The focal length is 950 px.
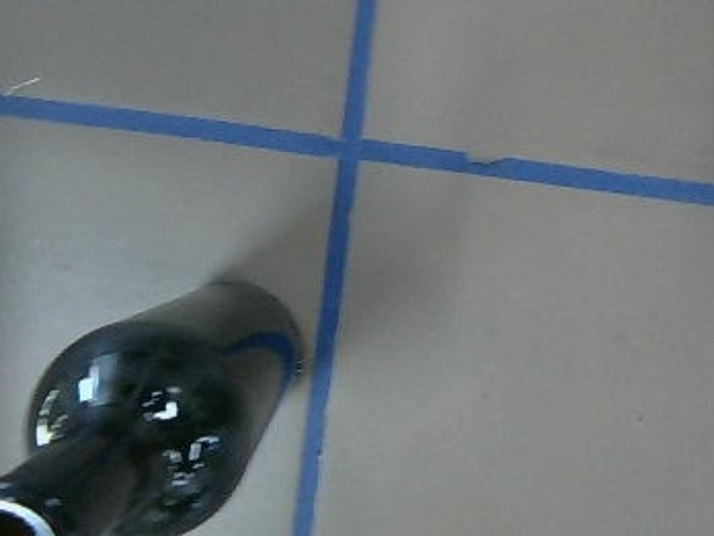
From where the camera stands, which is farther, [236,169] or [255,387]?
[236,169]

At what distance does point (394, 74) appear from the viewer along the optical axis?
0.44 metres

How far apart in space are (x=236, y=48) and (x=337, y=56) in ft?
0.15

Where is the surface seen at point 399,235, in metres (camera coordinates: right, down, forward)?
(0.020, -0.015, 0.444)

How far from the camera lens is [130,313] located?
0.46m

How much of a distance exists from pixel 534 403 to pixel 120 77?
9.74 inches

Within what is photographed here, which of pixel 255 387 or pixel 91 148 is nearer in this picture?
pixel 255 387

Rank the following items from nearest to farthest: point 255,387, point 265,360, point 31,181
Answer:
1. point 255,387
2. point 265,360
3. point 31,181

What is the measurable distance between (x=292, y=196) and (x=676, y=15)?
0.19 metres

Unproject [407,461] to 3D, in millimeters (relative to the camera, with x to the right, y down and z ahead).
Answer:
(24, 93, 456)

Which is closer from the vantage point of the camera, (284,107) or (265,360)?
(265,360)

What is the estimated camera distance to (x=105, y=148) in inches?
17.82

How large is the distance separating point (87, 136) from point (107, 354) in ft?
0.60

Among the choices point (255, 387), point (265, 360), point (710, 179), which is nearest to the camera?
point (255, 387)

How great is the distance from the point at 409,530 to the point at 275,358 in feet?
0.43

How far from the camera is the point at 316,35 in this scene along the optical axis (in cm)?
43.7

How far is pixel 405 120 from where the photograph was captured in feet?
1.44

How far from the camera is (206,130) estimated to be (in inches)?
17.60

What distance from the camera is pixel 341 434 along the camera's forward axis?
0.46 m

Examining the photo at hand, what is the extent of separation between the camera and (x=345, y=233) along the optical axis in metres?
0.45

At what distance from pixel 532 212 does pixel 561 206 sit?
0.01 m

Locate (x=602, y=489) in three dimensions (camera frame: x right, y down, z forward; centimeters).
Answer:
(11.7, 10.6, 44.8)

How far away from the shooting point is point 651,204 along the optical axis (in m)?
0.43
